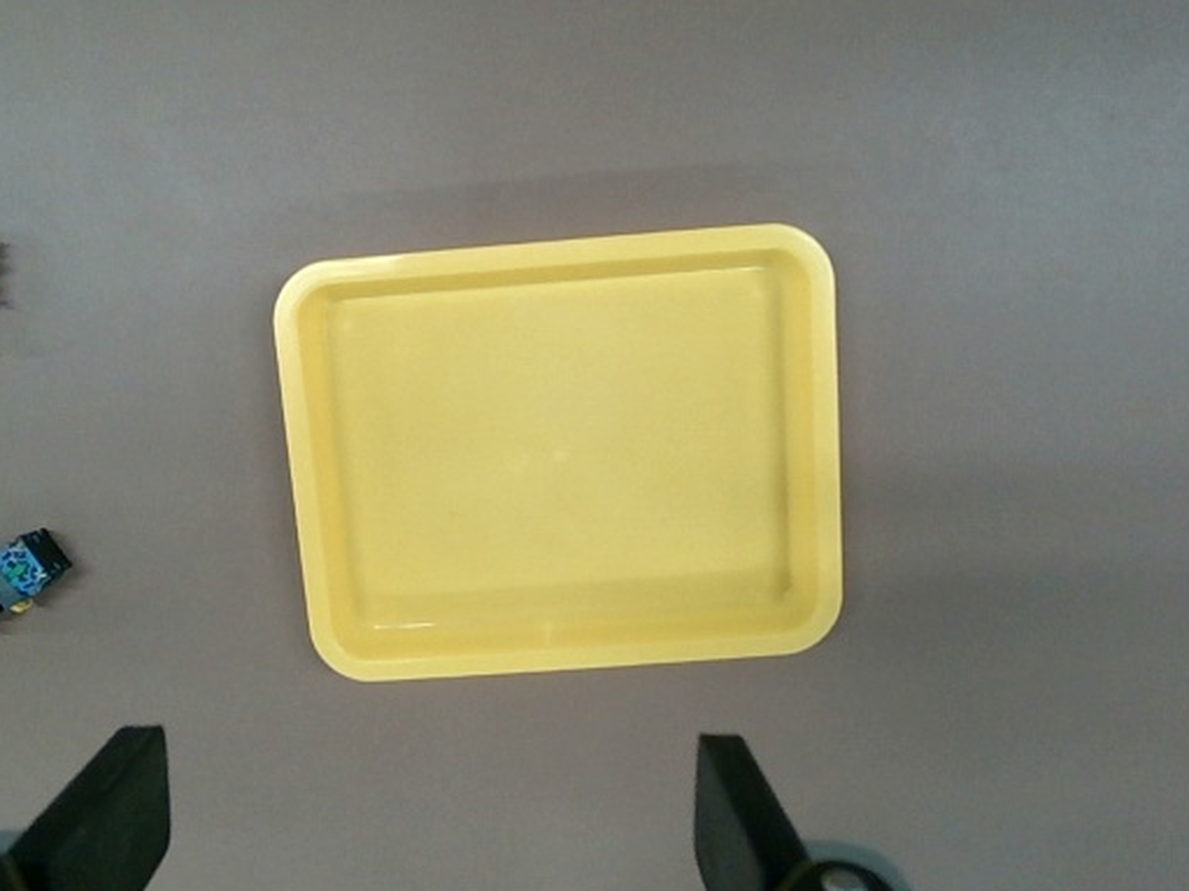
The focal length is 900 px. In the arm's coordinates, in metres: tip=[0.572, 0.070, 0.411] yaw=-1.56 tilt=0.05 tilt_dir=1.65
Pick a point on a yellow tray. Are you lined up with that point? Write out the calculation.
Yellow tray: at (566, 445)
Spot straight below the gripper: (510, 441)
Error right in the picture ≈ 0.035 m
Error up in the picture ≈ -0.002 m
Picture right, in the arm's axes = (cos(yaw), sin(yaw)) = (cos(-1.56), sin(-1.56)) = (0.011, -1.000)
Picture up, in the arm's axes = (-sin(yaw), cos(yaw)) = (1.000, 0.011)
Move = error right * picture right + error up * picture up = 0.035 * (0.011, -1.000) + (-0.002) * (1.000, 0.011) = (-0.002, -0.035) m
New position = tip + move = (0.572, 0.070) + (-0.002, -0.035) = (0.570, 0.035) m
Length of the move = sqrt((-0.002)^2 + (-0.035)^2) = 0.035 m
Lined up (within 0.02 m)? 0.035 >= 0.02, so no
